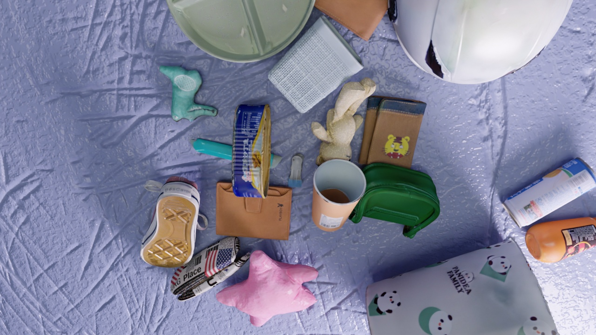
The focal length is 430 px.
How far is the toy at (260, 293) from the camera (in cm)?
77.8
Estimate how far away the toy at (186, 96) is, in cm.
68.0
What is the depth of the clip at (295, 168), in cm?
72.0
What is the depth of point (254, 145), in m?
0.647
